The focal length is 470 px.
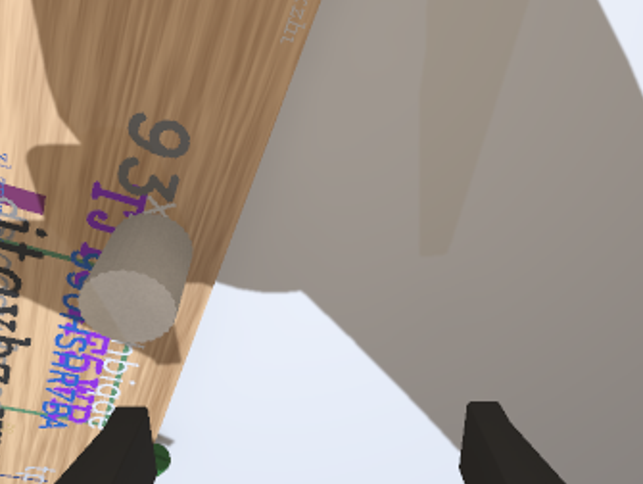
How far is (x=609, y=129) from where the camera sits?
11.3 centimetres

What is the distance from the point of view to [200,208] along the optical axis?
111 mm

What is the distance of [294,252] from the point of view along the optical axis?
0.406 ft

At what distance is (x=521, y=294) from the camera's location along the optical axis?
5.47 inches

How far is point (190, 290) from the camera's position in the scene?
12.4 centimetres

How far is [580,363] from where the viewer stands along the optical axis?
0.16 m

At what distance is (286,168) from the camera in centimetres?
11.1

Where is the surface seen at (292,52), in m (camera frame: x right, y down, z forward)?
(-0.006, -0.039, 0.094)

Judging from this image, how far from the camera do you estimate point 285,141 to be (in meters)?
0.11

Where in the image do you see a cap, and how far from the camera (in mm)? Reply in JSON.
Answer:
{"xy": [137, 279], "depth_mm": 93}

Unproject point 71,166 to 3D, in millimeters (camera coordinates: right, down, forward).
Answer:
(-55, -17, 103)
